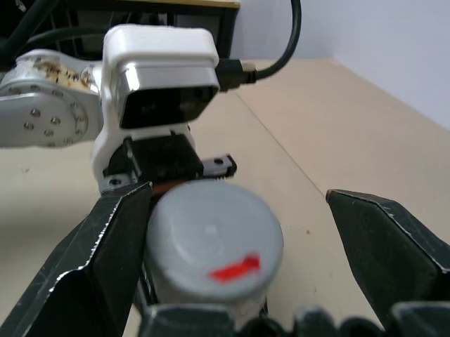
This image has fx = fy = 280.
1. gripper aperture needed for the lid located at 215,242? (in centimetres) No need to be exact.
approx. 5 centimetres
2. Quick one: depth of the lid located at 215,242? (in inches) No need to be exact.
approx. 3 inches
